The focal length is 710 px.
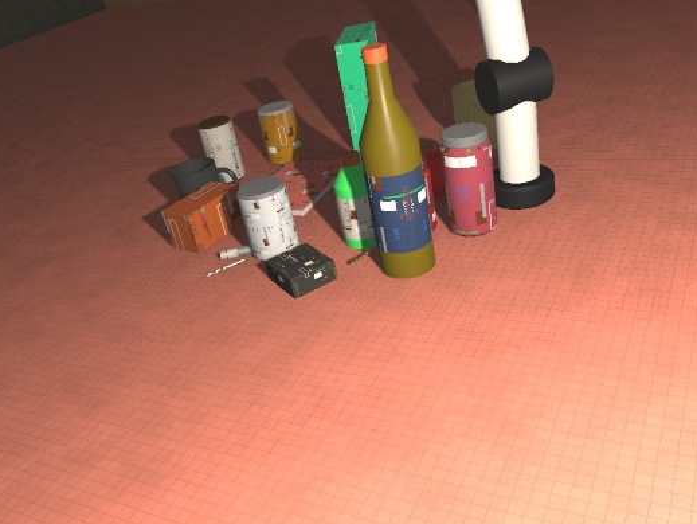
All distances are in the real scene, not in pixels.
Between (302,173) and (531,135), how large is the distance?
0.454 meters

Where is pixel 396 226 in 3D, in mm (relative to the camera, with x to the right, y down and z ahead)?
(62, -46, 916)

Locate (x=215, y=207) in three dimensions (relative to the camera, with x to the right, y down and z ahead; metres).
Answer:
(-0.218, -0.089, 1.150)

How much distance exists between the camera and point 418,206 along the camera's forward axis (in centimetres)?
91.1

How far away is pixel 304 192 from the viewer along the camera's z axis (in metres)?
1.245

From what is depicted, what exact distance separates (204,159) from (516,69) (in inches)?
23.06

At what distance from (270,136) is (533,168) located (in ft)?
1.813

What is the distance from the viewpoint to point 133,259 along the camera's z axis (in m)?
1.164

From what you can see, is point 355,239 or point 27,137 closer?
point 355,239

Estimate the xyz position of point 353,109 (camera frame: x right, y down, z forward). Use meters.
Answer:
(0.010, -0.290, 1.351)

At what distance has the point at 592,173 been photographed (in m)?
1.127

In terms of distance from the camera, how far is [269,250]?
1.056 m

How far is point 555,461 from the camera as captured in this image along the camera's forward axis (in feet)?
2.093

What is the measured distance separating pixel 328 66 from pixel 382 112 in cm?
125.9

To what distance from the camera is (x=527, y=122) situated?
3.353 feet

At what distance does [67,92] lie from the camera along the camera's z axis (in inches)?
97.15

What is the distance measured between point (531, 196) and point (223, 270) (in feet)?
1.547

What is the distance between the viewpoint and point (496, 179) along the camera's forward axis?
1.092 meters

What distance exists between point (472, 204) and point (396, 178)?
15.6cm
